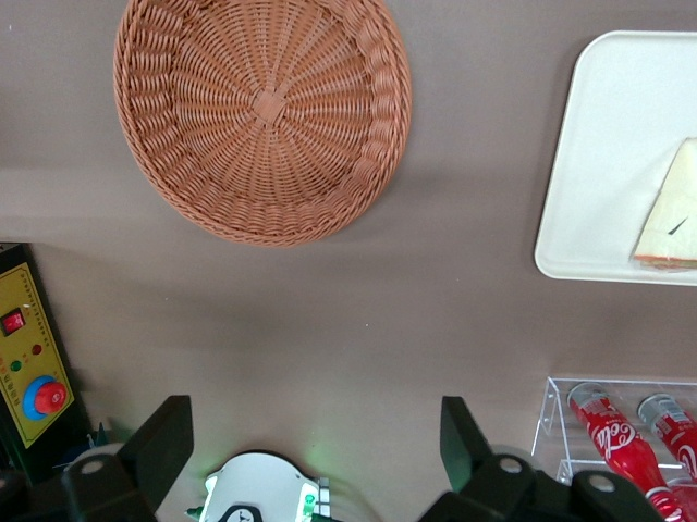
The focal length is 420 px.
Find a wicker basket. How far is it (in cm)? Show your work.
Position in the image: (263, 137)
Edge pixels: (120, 122), (410, 122)
Size in the image = 410 - 120 = 290 px
Actual size: about 29.2 cm
Distance = focal length * actual size / size in the image = 420 * 29.2 / 290 = 42.3 cm
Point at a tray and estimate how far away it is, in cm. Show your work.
Position in the image: (606, 163)
Edge pixels: (615, 32), (615, 281)
Size in the image = 281 - 32 = 249 px
Actual size: about 27.5 cm
Distance = focal length * actual size / size in the image = 420 * 27.5 / 249 = 46.4 cm
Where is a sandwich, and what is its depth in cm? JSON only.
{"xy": [673, 222], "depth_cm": 45.7}
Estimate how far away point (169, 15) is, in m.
0.41
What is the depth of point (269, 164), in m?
0.47
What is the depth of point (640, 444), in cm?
47.9
